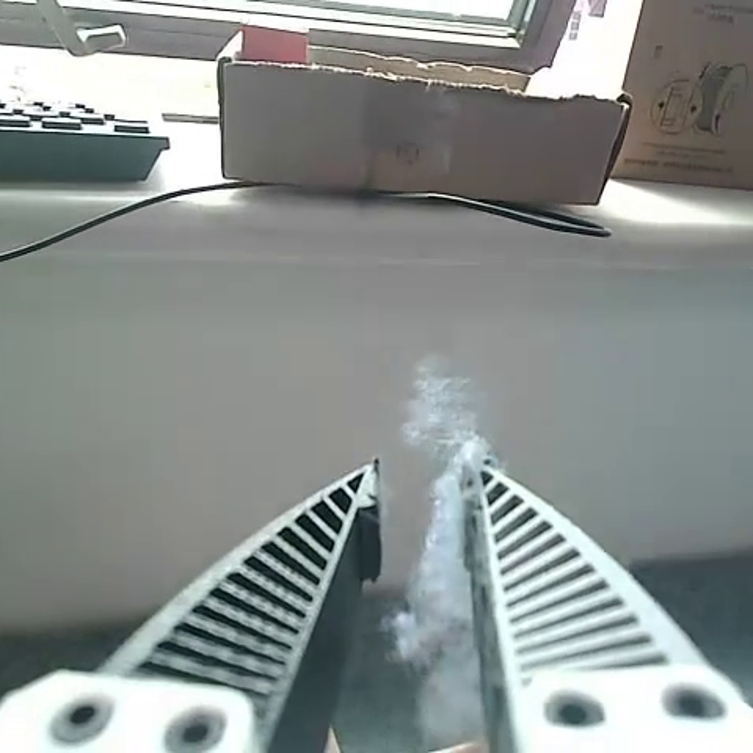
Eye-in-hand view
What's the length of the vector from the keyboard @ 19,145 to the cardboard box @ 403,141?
About 15.9 centimeters.
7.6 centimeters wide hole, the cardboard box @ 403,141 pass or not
Yes.
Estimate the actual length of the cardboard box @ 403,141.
About 17.9 centimeters.
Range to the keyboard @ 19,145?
About 29.1 centimeters.
